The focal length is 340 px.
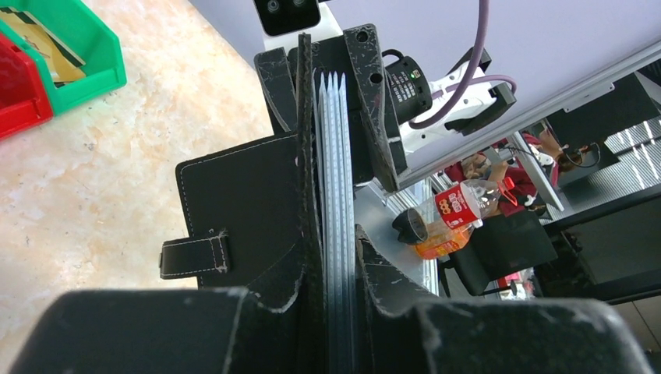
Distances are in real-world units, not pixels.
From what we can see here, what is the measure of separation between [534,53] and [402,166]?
2.360 feet

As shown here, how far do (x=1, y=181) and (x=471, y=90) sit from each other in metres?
0.54

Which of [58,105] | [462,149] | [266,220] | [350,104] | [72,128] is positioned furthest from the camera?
[462,149]

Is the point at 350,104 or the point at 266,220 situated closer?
the point at 266,220

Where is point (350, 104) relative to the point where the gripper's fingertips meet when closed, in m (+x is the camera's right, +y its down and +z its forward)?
(0.009, -0.072, 0.068)

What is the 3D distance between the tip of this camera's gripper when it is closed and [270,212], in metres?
0.05

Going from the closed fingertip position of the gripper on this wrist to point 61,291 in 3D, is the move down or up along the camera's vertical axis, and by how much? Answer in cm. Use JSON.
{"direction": "down", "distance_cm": 9.0}

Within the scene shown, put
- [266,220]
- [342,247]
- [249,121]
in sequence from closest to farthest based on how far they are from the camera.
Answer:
1. [342,247]
2. [266,220]
3. [249,121]

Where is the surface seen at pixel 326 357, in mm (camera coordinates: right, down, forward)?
(-2, 47, 92)

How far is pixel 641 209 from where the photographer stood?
155.14 inches

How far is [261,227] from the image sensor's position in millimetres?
181

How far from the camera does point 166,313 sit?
33 mm

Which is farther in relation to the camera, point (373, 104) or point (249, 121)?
point (249, 121)

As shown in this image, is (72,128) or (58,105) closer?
(58,105)

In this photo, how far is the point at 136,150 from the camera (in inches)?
18.95

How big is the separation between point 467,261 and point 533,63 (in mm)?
2085

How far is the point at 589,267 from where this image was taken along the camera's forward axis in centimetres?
409.6

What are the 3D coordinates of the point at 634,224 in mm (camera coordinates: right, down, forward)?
(3535, 448, 3945)

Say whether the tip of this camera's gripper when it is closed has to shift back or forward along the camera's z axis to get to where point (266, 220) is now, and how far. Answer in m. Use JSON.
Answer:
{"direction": "forward", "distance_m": 0.032}

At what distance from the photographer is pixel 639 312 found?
357.2 cm

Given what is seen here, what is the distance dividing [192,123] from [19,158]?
0.25m

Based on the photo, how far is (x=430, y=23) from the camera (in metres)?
0.74

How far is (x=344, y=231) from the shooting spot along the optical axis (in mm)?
106

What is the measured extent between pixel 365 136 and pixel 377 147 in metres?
0.05

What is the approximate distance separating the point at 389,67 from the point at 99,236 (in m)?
0.38

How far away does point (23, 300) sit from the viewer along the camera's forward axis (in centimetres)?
32.2

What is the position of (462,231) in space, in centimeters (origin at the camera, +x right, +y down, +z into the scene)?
(35.2, 12.2, 93.5)
